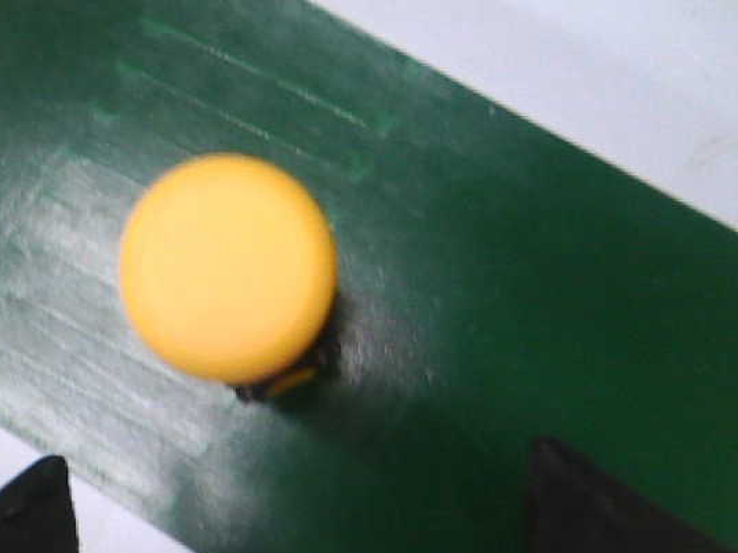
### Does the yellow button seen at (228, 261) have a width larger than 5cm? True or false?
False

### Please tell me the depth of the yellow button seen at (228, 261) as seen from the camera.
11.7cm

